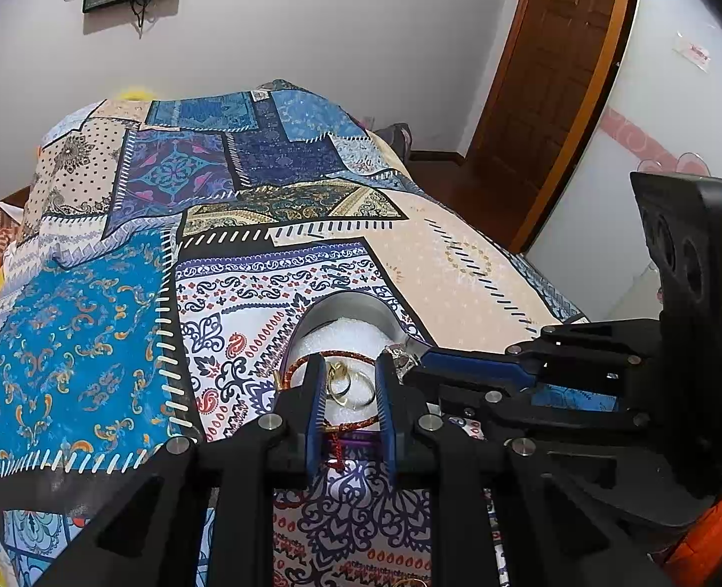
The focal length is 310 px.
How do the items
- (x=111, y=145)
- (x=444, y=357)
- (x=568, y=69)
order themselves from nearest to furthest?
(x=444, y=357)
(x=111, y=145)
(x=568, y=69)

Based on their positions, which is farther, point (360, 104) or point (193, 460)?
point (360, 104)

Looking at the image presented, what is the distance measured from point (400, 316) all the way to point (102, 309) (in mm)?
241

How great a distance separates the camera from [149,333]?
17.1cm

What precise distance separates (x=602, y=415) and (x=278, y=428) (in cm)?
10.7

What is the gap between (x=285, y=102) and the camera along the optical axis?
595 millimetres

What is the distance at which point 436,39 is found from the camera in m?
1.26

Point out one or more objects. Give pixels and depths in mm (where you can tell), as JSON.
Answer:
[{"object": "red braided bracelet", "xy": [346, 354]}, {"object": "heart-shaped box", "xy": [347, 309], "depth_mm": 196}, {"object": "wooden door", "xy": [552, 90], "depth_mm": 1214}]

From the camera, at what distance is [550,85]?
1.21 meters

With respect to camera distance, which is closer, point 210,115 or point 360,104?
point 210,115

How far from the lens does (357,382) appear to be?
0.16m

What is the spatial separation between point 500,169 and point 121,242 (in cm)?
204.9

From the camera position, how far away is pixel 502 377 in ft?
0.40

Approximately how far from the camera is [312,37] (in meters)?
1.02

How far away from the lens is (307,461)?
0.07 metres

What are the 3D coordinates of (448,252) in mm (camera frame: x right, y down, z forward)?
(93, -43, 313)

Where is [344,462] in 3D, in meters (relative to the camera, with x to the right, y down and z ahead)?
(-0.008, 0.089, 0.144)

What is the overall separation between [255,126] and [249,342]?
0.56m
